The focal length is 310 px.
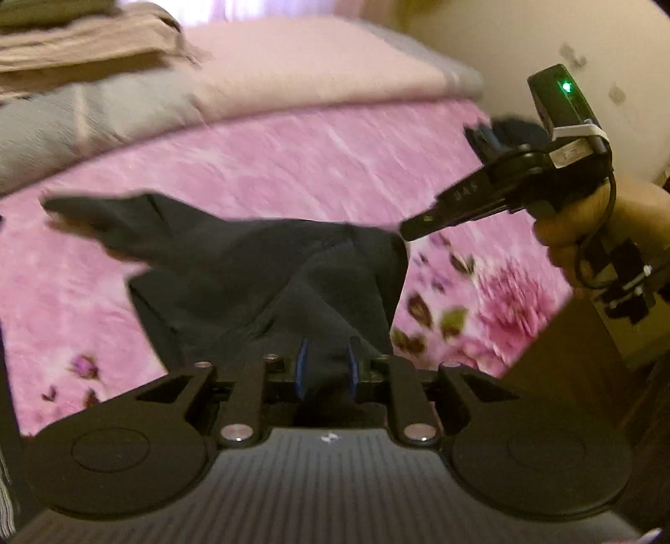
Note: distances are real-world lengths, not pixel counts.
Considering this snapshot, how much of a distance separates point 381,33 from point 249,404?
1402 millimetres

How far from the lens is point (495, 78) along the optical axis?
55.55 inches

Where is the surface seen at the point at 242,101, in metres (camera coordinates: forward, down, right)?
(0.597, -0.373, -0.195)

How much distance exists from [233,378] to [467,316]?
1.519 feet

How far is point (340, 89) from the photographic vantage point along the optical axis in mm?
711

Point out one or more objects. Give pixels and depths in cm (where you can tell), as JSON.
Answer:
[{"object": "pink floral bedspread", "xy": [293, 159], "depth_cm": 59.5}, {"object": "dark grey garment", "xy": [251, 268]}]

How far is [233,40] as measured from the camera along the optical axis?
698mm

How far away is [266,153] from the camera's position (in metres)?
0.590

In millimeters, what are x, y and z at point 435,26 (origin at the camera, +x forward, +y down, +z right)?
(1552, -1650, 704)

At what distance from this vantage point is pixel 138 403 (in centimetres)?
6.1

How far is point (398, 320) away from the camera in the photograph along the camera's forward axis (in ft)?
1.447

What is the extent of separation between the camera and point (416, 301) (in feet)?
1.539

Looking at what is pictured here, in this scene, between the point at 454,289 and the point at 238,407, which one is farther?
the point at 454,289

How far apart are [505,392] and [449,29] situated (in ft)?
7.413

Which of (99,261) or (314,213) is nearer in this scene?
(99,261)

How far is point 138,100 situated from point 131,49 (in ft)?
0.444

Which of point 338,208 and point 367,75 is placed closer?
point 338,208

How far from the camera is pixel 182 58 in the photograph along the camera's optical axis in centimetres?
58.1
